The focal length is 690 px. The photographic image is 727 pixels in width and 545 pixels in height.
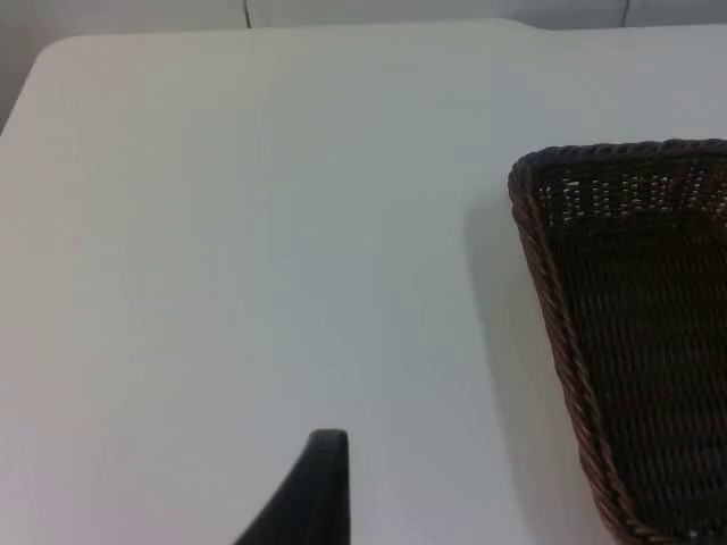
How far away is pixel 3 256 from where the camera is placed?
21.33 inches

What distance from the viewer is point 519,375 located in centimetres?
45.9

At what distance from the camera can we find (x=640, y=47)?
0.703 m

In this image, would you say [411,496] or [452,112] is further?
[452,112]

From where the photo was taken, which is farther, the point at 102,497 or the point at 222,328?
the point at 222,328

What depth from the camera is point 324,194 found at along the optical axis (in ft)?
1.891

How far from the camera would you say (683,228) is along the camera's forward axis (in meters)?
0.527

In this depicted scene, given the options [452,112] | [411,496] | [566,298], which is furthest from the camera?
[452,112]

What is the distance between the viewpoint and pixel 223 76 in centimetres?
69.1

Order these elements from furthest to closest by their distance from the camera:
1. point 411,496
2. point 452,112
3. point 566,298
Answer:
point 452,112 → point 566,298 → point 411,496

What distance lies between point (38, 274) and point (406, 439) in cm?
30.7

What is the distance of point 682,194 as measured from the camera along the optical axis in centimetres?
51.7

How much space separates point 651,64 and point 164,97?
47.2 cm

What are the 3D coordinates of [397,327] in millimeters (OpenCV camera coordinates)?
(20, 30, 487)

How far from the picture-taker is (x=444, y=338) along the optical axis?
47.9 centimetres

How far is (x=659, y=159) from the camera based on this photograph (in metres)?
0.499

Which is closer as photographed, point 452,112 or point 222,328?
point 222,328

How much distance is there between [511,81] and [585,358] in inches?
12.80

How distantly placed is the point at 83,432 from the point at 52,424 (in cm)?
2.2

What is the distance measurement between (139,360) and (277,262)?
0.123m

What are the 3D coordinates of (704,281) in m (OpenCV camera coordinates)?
(0.237, -0.003, 0.495)

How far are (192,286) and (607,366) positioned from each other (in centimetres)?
29.5

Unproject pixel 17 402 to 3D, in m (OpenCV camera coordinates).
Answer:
(-0.228, 0.076, 0.458)
